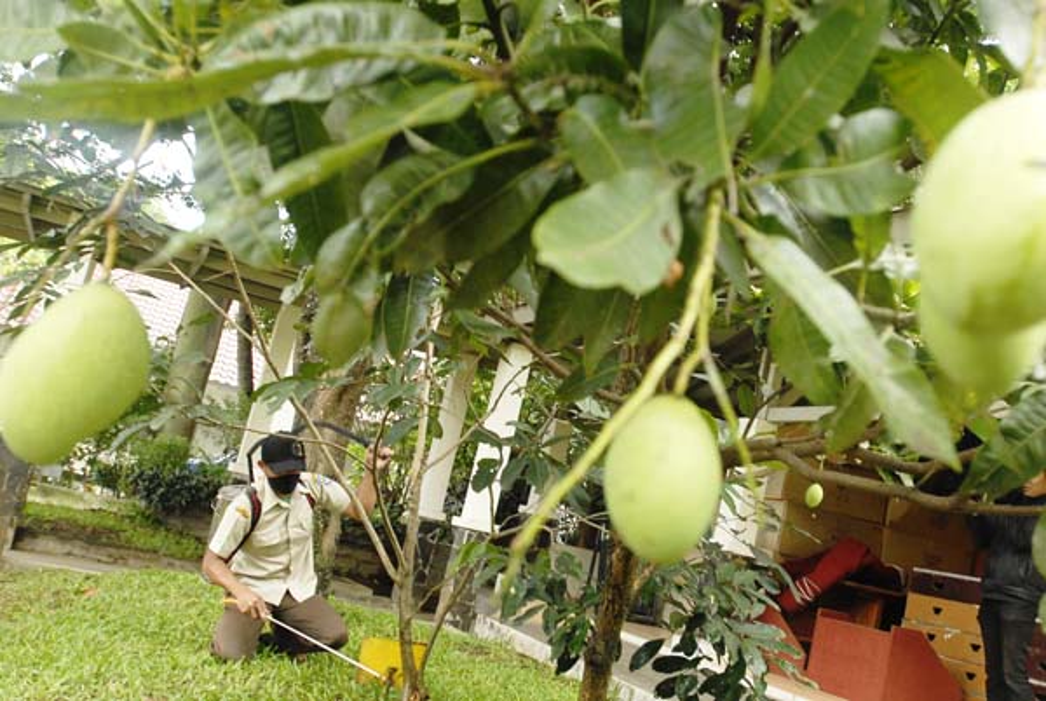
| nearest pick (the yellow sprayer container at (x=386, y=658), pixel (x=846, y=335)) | Pixel (x=846, y=335). |
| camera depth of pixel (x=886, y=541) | 643.6 cm. |
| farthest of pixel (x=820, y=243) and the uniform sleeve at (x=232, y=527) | The uniform sleeve at (x=232, y=527). |
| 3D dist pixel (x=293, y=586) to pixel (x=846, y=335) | 355.4 cm. |
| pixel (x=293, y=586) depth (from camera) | 527.0 cm. |
